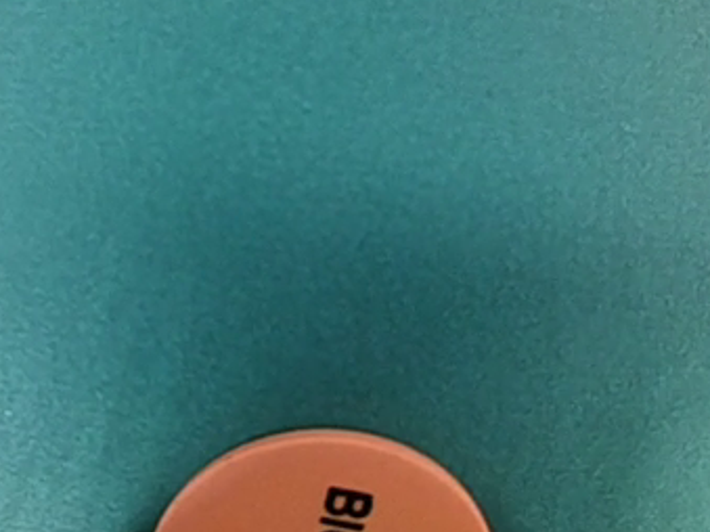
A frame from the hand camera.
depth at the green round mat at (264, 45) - 83 mm.
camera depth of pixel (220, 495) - 88 mm.
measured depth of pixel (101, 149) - 84 mm.
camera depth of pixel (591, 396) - 92 mm.
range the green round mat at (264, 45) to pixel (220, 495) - 57 mm.
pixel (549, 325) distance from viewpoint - 90 mm.
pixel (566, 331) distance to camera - 91 mm.
